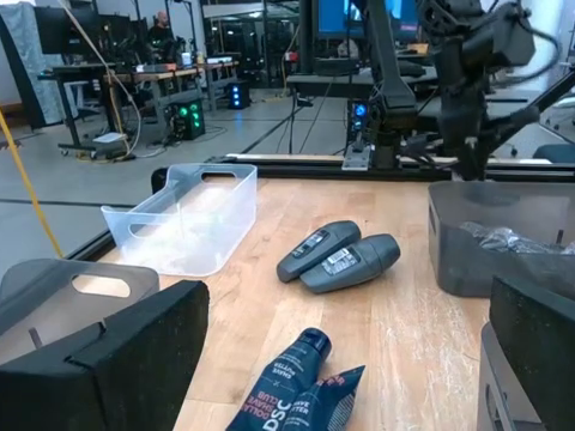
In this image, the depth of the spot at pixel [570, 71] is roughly 61.9 cm.
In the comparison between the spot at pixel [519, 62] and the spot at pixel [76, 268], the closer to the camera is the spot at pixel [76, 268].
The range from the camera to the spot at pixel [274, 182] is 76.9 cm.
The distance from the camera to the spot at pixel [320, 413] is 24.9 cm.
